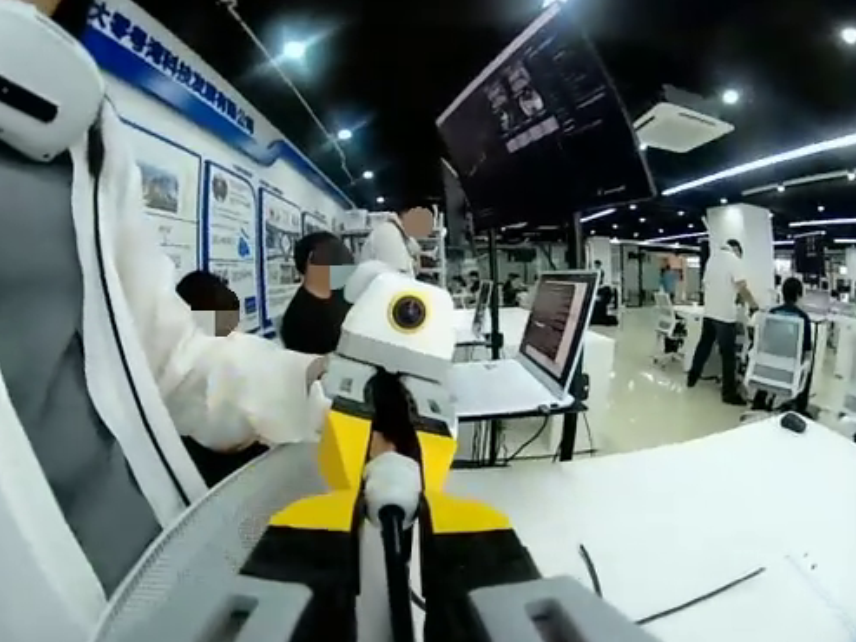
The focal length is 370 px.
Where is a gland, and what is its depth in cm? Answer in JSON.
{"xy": [391, 484], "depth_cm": 12.2}
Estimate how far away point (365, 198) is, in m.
5.050
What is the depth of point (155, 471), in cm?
22.1
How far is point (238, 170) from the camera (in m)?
2.375
